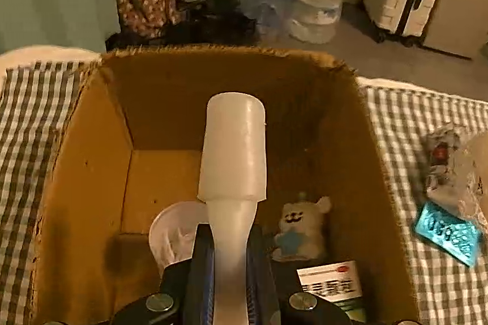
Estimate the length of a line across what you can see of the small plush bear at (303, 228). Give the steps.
Real size ≈ 3.9 cm
Edge pixels: (279, 226), (322, 230)
Apparent size = √((322 − 279)² + (230 − 226)²) = 43 px
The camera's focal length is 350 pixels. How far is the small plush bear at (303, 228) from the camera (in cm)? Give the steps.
Depth = focal length × real size / apparent size = 350 × 3.9 / 43 = 31.7 cm
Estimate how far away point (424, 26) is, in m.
1.511
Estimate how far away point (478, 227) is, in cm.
32.9
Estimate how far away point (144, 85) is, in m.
0.302
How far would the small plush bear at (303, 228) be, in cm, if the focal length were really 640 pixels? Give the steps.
Depth = focal length × real size / apparent size = 640 × 3.9 / 43 = 58.0 cm
